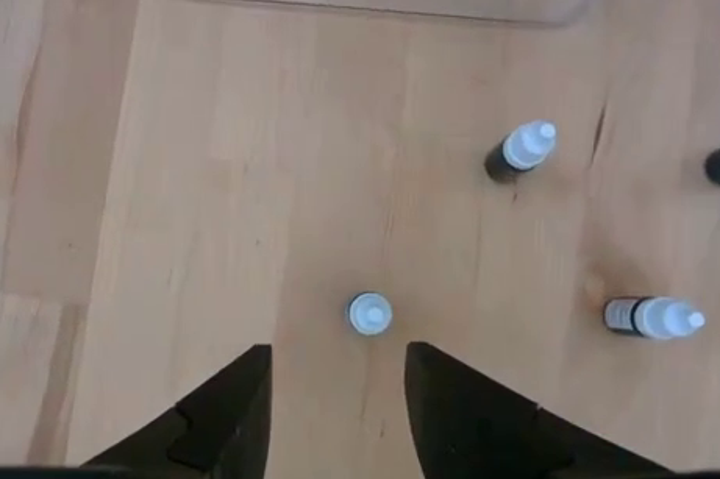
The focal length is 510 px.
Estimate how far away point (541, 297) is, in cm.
24.7
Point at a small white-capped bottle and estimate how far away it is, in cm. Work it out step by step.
Pixel: (659, 319)
Opposite edges: (605, 318), (705, 318)
Apparent size = 705 - 605 = 100 px
Real size ~ 4.2 cm
Distance from the camera = focal length * real size / apparent size = 510 * 4.2 / 100 = 21.4 cm
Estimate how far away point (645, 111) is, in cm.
25.0
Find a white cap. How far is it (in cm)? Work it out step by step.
Pixel: (531, 142)
Opposite edges: (517, 129), (546, 158)
Apparent size = sqrt((546 - 517)**2 + (158 - 129)**2) = 41 px
Real size ~ 1.7 cm
Distance from the camera = focal length * real size / apparent size = 510 * 1.7 / 41 = 21.1 cm
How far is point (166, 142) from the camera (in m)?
0.26
